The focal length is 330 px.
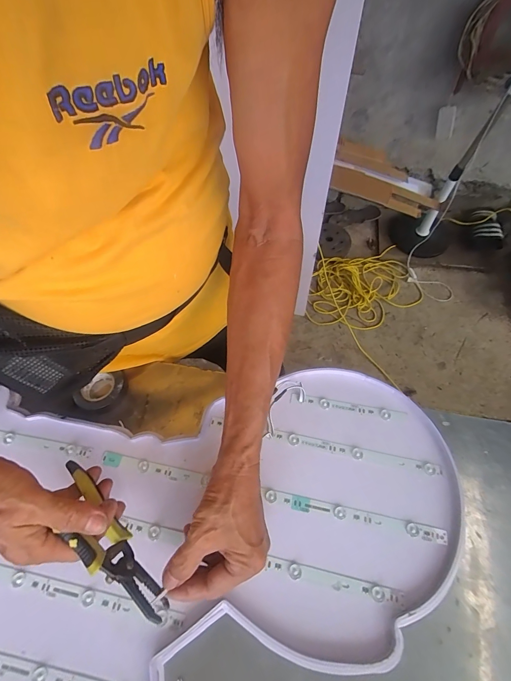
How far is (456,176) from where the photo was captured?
139.2 cm

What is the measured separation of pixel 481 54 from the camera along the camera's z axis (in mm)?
1101

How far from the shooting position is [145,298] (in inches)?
12.40

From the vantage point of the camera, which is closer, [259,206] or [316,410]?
[259,206]

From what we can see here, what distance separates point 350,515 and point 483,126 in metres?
1.56

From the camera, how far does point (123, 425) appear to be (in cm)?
43.1

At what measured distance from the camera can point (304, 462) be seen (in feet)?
1.29

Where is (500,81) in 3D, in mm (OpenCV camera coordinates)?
(882, -931, 1178)

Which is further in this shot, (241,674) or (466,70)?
(466,70)

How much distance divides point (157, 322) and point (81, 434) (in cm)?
18.1

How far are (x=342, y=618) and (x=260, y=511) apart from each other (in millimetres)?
133

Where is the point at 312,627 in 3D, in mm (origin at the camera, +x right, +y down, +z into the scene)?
(55, 273, 317)

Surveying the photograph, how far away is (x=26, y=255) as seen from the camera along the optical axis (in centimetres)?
24.1

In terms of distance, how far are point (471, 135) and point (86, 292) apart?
65.80 inches

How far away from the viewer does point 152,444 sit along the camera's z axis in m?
0.41

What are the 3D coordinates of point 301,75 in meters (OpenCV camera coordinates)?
(0.030, -0.174, 0.216)

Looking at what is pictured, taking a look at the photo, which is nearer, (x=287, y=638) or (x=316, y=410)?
(x=287, y=638)

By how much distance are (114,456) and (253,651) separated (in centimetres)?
24.5

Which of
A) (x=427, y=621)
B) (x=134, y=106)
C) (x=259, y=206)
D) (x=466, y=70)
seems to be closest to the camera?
(x=134, y=106)

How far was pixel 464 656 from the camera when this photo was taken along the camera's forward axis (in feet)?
1.02

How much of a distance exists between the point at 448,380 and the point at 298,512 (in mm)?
1154

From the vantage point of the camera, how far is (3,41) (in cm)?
14.5

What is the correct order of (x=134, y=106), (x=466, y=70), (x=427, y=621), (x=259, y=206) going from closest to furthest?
(x=134, y=106)
(x=259, y=206)
(x=427, y=621)
(x=466, y=70)
